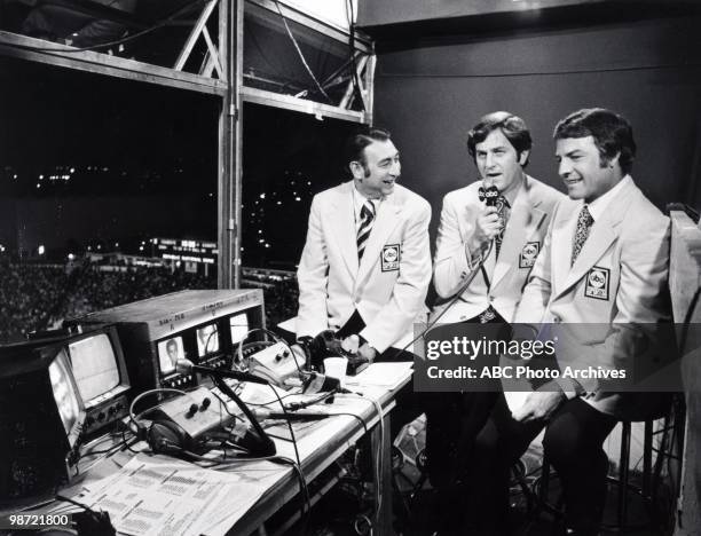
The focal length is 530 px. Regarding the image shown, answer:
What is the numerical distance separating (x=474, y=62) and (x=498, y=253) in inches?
51.1

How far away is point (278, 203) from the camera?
343 cm

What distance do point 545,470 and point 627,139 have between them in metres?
1.72

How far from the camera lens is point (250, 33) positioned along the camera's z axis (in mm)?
3062

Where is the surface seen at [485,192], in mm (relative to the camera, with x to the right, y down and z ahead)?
(832, -464, 3250)

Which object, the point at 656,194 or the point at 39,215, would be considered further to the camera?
the point at 656,194

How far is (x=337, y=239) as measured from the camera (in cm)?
296

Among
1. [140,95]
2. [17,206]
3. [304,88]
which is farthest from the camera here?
[304,88]

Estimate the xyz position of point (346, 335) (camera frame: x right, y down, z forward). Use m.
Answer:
(-0.02, 0.38, 2.97)

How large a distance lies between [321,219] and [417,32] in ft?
5.10

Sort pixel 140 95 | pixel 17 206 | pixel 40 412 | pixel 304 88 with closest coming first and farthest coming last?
pixel 40 412, pixel 17 206, pixel 140 95, pixel 304 88

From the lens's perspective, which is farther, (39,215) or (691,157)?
(691,157)

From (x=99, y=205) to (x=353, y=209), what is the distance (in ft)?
4.32

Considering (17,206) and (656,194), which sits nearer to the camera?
(17,206)

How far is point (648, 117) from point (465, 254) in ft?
4.18

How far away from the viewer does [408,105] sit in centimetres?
366

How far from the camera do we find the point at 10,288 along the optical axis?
209 cm

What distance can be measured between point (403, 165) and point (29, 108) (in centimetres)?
228

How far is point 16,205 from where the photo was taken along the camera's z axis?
6.82ft

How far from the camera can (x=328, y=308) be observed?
9.89 ft

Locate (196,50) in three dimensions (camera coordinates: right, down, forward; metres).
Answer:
(-0.77, -1.09, 2.64)

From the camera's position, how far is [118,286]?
246cm

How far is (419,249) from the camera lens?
297 cm
